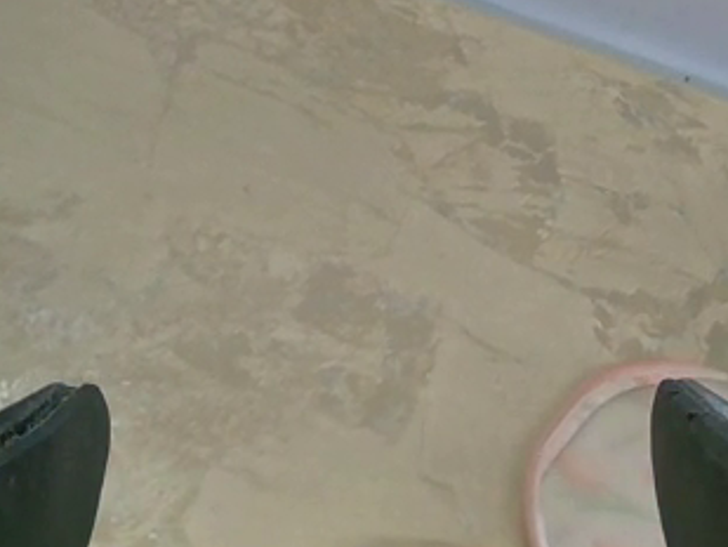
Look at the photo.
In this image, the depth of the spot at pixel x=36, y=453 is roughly 12.3 centimetres.
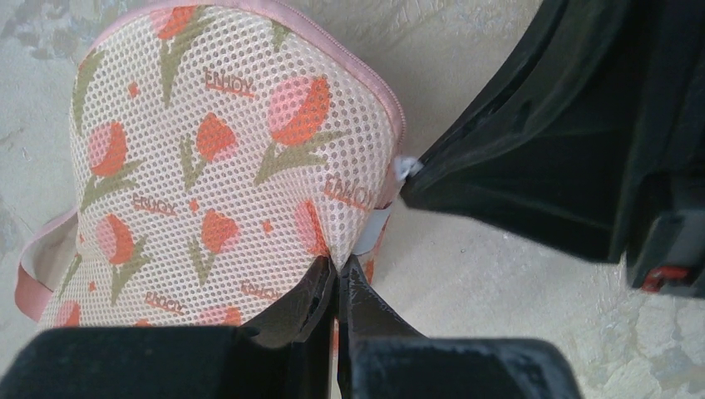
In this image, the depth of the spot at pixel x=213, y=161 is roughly 15.1 centimetres.
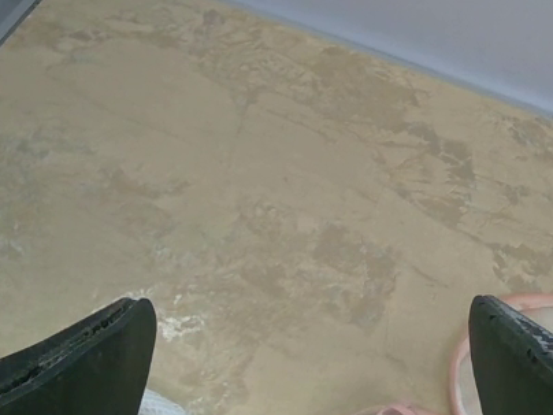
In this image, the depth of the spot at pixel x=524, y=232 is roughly 51.6 centimetres.
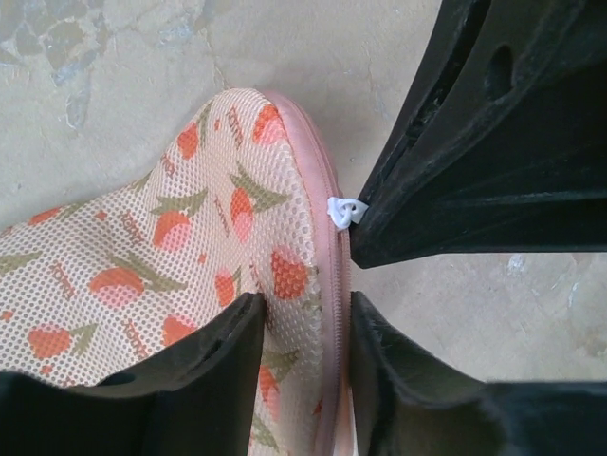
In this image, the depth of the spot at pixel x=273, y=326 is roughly 14.0 centimetres.
